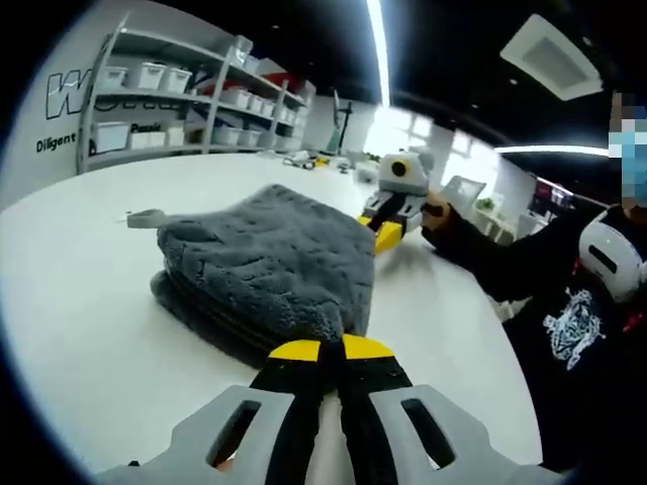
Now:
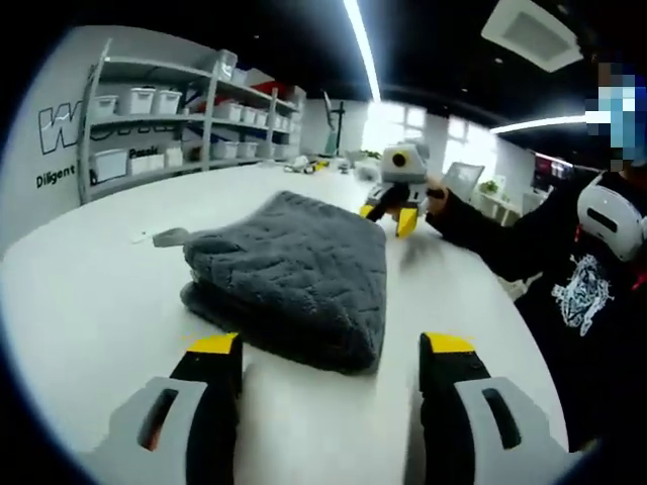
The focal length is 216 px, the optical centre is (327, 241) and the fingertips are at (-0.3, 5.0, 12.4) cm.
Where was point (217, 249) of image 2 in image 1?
[193, 236]
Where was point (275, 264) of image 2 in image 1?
[253, 261]
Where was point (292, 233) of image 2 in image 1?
[278, 230]
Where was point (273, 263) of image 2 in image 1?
[251, 260]
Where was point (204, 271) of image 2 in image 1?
[175, 259]
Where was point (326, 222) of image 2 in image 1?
[316, 223]
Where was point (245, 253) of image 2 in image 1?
[222, 245]
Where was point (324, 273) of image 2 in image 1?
[306, 278]
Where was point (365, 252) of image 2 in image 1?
[353, 259]
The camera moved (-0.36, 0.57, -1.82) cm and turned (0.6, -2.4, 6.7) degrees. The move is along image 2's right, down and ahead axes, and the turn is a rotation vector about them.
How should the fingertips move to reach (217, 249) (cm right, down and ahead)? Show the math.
Match in image 1: (193, 236)
Lens distortion: too large to triangulate
Estimated depth ~ 14.5 cm
Right of the camera ~ -8.1 cm
Down from the camera ~ 0.5 cm
From the fingertips = (right, down, depth) - fingertips = (-8.1, 0.5, 14.5) - (-0.3, 5.0, 12.4) = (-7.8, -4.5, 2.1) cm
Between the fingers? no
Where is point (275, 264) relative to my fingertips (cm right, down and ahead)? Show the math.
Match in image 1: (253, 261)
Lens distortion: too large to triangulate
Estimated depth ~ 15.0 cm
Right of the camera = (x - centre x) * depth / focal length = (275 - 327) * 15.0 / 216 = -3.6 cm
Down from the camera = (y - centre y) * depth / focal length = (264 - 241) * 15.0 / 216 = 1.6 cm
From the fingertips = (right, down, depth) - fingertips = (-3.6, 1.6, 15.0) - (-0.3, 5.0, 12.4) = (-3.3, -3.4, 2.6) cm
Between the fingers? no
